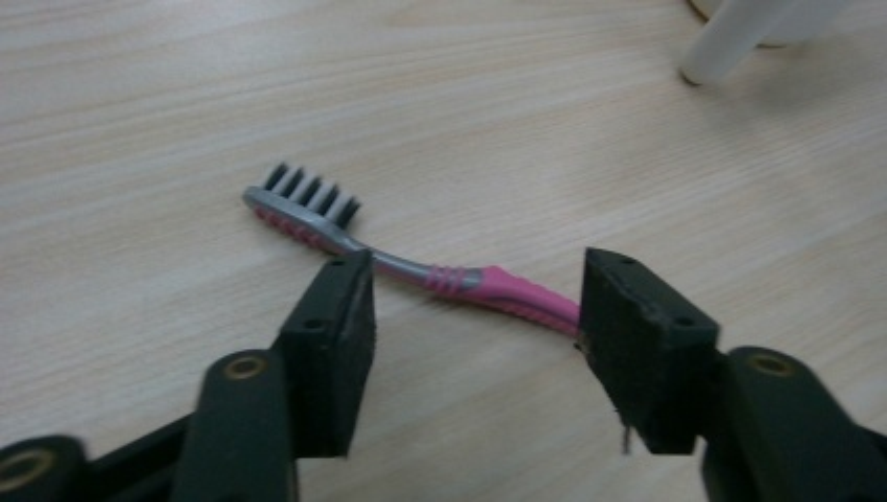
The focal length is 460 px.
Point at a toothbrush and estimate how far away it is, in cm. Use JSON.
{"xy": [298, 201], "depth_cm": 13.3}
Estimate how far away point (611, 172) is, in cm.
16.1
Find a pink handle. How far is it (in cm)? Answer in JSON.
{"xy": [503, 291], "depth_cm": 12.9}
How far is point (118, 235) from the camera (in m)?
0.127
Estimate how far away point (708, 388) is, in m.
0.072
